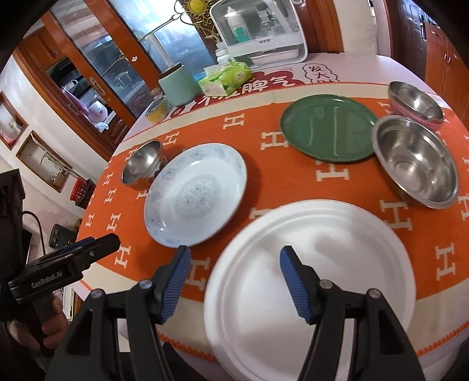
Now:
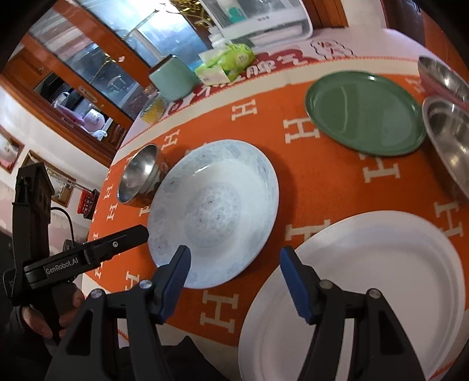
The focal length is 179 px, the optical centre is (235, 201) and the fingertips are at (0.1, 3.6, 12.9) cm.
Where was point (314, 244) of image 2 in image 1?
[267, 219]
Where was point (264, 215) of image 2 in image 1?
[234, 198]
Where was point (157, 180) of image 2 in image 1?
[157, 169]
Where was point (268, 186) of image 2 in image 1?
[240, 179]
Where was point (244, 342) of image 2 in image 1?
[209, 294]
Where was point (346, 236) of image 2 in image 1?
[290, 216]
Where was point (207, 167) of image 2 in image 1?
[198, 163]
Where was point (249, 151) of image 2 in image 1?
[231, 153]
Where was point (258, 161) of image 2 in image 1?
[236, 160]
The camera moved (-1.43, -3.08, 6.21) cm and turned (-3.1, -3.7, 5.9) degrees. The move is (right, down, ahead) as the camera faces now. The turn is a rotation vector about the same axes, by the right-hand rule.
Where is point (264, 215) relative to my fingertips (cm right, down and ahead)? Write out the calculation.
Match in image 1: (234, 198)
Lens distortion: small
With the camera's turn undone = (234, 198) rotated by (3.1, 3.7, -5.9) degrees = (245, 188)
Parallax in y = 188 - 215 = -27 px
Pixels from centre = 188 - 201 = -13 px
Depth = (focal length * move down - pixels from centre * move ahead) / parallax = (179 * (-3.08) - (-13) * 6.21) / (-27) = (-551.32 - (-80.73)) / (-27) = -470.59 / (-27) = 17.4 cm
Right of the camera = (x - centre x) * depth / focal length = (264 - 235) * 17.4 / 179 = 2.8 cm
Down from the camera = (y - centre y) * depth / focal length = (215 - 201) * 17.4 / 179 = 1.4 cm
Offset = (right, down, depth) - fingertips = (2.8, 1.4, 17.4) - (0.1, 3.6, 12.9) = (2.7, -2.2, 4.5) cm
If I closed now, would that point be between the fingertips? no
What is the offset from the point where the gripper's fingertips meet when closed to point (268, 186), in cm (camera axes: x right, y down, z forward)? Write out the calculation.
Match in image 1: (240, 179)
Lens distortion: small
With the camera's turn undone = (240, 179) rotated by (3.1, 3.7, -5.9) degrees = (249, 168)
Parallax in x = 249 - 268 = -19 px
Pixels from centre = 249 - 235 = 14 px
Depth = (focal length * move right - pixels from centre * move ahead) / parallax = (179 * (-1.43) - 14 * 6.21) / (-19) = (-255.97 - 86.94) / (-19) = -342.91 / (-19) = 18.0 cm
Right of the camera = (x - centre x) * depth / focal length = (268 - 235) * 18.0 / 179 = 3.3 cm
Down from the camera = (y - centre y) * depth / focal length = (186 - 201) * 18.0 / 179 = -1.5 cm
Offset = (right, down, depth) - fingertips = (3.3, -1.5, 18.0) - (0.1, 3.6, 12.9) = (3.2, -5.1, 5.1) cm
If I closed now, would that point be between the fingertips? no
